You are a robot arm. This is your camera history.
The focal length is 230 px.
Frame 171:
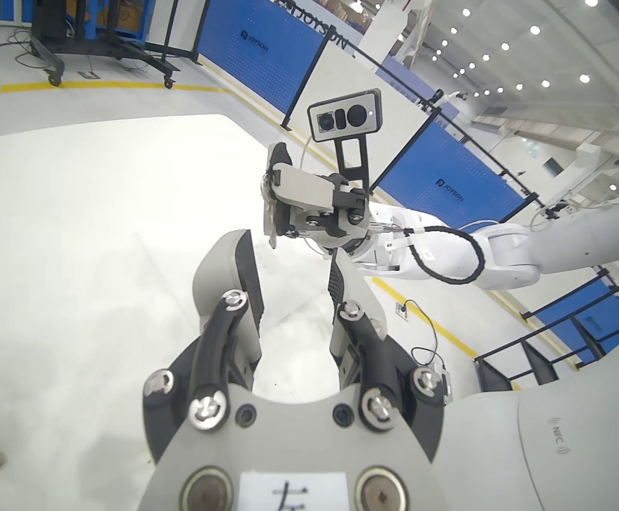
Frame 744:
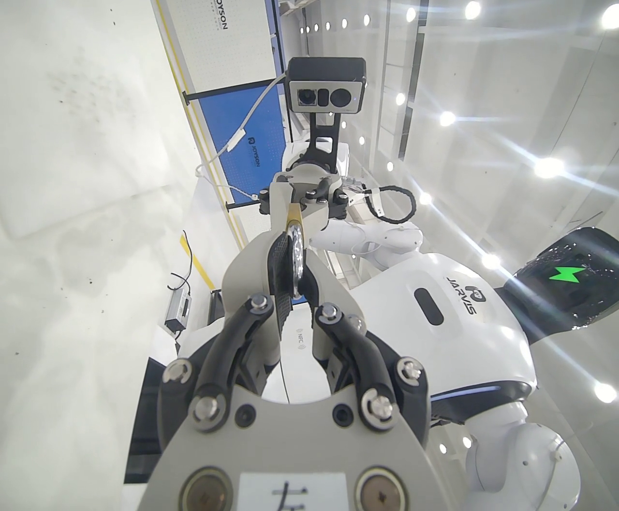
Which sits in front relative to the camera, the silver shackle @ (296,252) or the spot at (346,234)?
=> Closer: the silver shackle @ (296,252)
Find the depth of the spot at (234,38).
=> Maybe 2.17m.
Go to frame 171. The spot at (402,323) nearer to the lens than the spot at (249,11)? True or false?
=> true
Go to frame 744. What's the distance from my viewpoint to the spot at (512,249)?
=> Looks like 3.27m.
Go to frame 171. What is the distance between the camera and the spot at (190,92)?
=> 2.21m.
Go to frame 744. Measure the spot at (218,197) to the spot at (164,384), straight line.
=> Straight line: 3.57m.
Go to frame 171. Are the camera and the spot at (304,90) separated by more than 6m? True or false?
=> false
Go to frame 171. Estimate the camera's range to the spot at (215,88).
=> The camera is 2.60m from the spot at (215,88).
